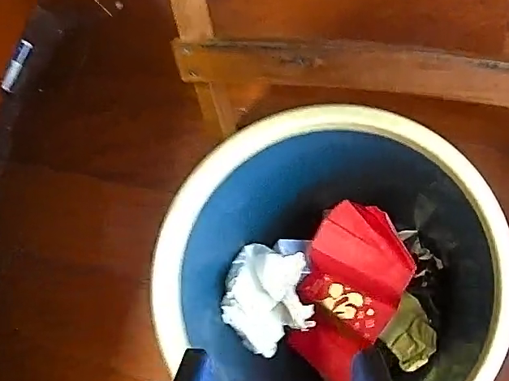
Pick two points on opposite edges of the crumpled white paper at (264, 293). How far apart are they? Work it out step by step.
Real span ~ 9.7 cm
Opposite edges: (258, 244), (273, 356)
Apparent span = sqrt((273 - 258)**2 + (356 - 244)**2) = 113 px
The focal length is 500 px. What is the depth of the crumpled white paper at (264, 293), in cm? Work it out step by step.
Distance from the camera = focal length * real span / apparent span = 500 * 9.7 / 113 = 42.9 cm
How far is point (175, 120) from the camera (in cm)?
65.4
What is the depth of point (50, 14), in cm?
74.6
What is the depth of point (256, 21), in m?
0.66
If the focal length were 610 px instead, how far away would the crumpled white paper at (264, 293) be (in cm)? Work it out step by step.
Distance from the camera = focal length * real span / apparent span = 610 * 9.7 / 113 = 52.4 cm
